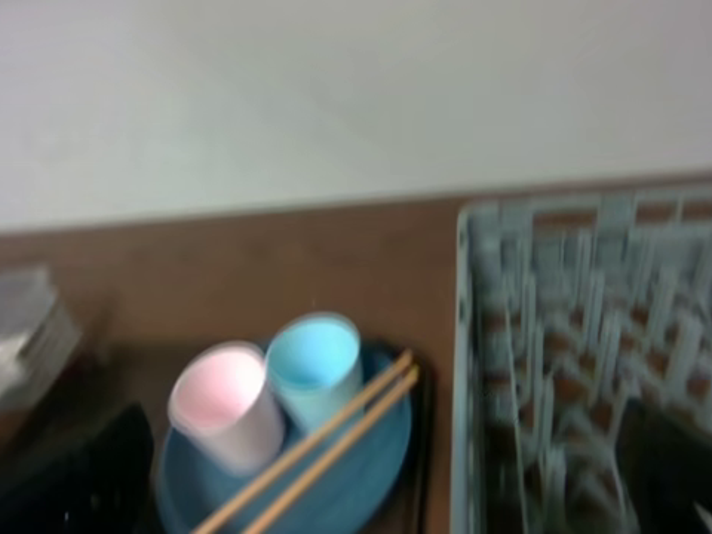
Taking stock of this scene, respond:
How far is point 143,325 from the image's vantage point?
606 mm

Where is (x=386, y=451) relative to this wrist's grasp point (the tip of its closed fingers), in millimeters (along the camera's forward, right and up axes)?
(298, 22, -117)

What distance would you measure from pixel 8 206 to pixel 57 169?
161 mm

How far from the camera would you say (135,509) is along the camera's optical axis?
0.09 m

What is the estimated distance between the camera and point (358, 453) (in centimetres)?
40.1

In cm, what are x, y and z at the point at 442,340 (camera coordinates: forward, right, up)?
(48.2, 8.8, -7.4)

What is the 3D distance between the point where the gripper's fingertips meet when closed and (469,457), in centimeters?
20.7

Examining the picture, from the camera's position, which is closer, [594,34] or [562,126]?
[594,34]

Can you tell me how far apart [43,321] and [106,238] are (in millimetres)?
290

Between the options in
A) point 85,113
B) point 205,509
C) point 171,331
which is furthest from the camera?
point 85,113

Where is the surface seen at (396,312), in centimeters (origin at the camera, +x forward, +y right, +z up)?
(52.7, 4.6, -4.9)

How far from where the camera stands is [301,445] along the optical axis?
0.35 meters

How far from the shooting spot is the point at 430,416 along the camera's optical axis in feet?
1.36

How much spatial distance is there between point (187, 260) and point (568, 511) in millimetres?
570

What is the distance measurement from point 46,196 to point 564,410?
34.31 inches

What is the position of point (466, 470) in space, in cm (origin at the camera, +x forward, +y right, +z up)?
(26.8, 6.2, -11.4)

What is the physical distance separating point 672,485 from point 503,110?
1.930ft

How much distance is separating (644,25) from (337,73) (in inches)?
14.01

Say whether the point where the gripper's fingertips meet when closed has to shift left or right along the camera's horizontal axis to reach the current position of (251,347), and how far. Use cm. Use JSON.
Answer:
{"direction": "left", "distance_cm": 11.7}

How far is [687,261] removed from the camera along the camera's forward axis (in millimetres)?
453

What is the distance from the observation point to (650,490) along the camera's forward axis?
8.3cm

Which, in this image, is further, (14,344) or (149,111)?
(149,111)

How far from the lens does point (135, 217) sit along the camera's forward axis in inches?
32.81

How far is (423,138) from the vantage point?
0.64m

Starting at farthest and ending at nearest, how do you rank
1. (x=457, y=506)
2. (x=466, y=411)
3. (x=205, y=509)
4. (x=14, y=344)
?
(x=14, y=344), (x=205, y=509), (x=466, y=411), (x=457, y=506)

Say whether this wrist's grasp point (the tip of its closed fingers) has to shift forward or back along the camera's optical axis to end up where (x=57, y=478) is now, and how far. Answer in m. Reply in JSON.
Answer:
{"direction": "back", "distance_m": 0.024}

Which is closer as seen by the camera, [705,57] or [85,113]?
[705,57]
